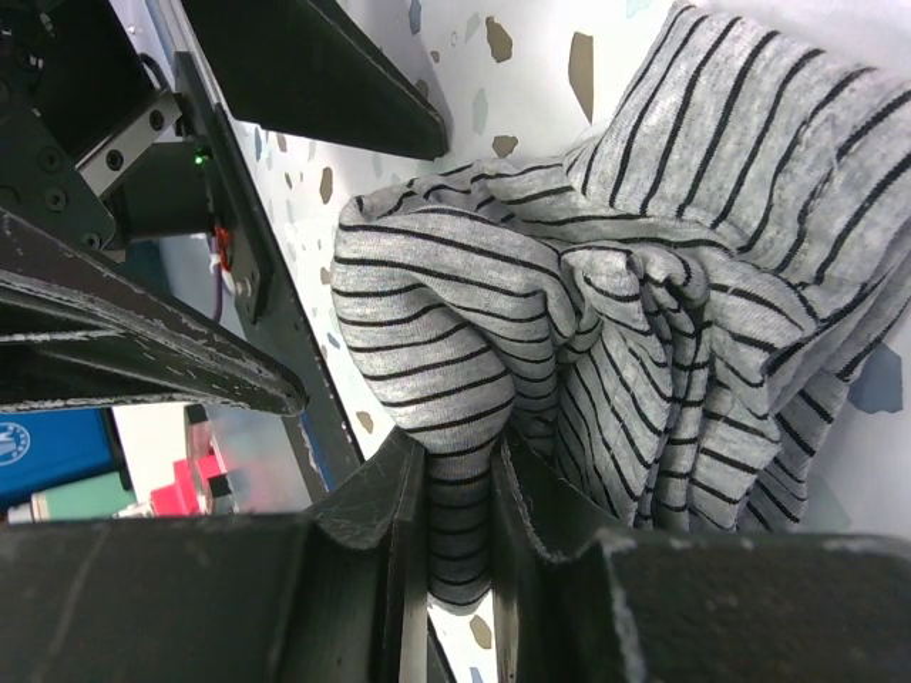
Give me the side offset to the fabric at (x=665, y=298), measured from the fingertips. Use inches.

1.3 right

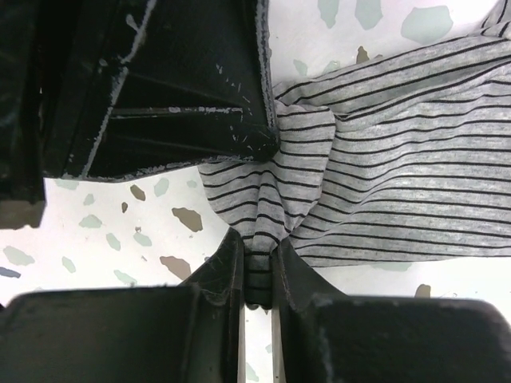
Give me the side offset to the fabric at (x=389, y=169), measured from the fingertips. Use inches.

2.2 right

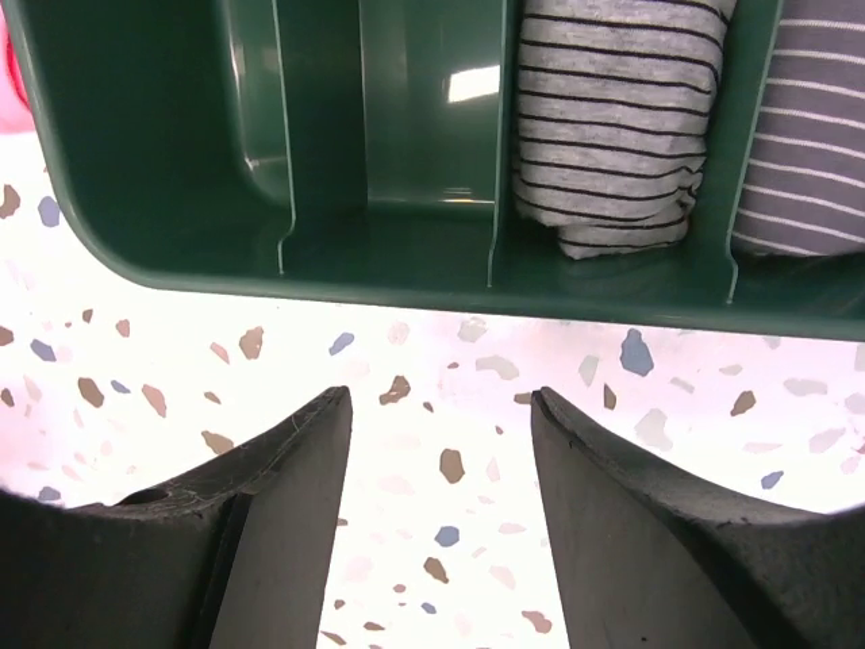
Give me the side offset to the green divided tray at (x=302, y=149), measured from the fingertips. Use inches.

1.6 left

